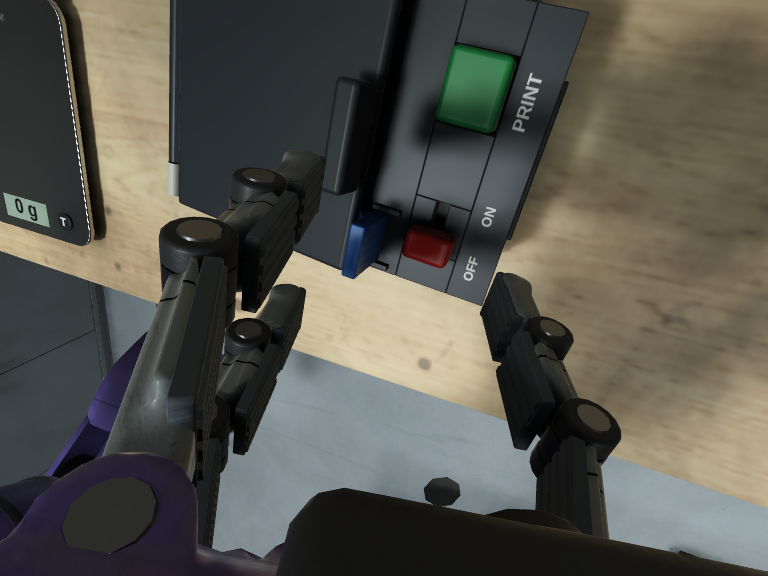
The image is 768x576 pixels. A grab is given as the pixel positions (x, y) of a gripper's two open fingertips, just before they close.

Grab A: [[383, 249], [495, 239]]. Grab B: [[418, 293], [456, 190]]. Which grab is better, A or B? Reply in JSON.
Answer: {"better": "B", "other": "blocked"}

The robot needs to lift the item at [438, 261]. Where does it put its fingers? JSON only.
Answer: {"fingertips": [[422, 275], [442, 208]]}

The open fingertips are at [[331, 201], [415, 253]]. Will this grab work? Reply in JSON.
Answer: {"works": false, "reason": "blocked"}

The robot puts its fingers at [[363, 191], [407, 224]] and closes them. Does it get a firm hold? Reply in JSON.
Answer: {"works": false, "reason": "slips"}

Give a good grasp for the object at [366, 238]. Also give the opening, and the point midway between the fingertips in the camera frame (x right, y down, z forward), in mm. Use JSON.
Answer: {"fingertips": [[337, 236], [389, 256]], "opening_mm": 30, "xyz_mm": [-10, -21, 222]}

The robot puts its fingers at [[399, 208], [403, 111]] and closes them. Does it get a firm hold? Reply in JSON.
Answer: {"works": false, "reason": "misses"}

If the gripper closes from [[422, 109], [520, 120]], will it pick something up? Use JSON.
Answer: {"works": true}

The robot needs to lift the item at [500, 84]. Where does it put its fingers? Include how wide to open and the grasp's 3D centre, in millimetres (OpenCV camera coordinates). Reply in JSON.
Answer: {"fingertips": [[424, 77], [530, 103]], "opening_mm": 51, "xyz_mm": [42, -90, 200]}

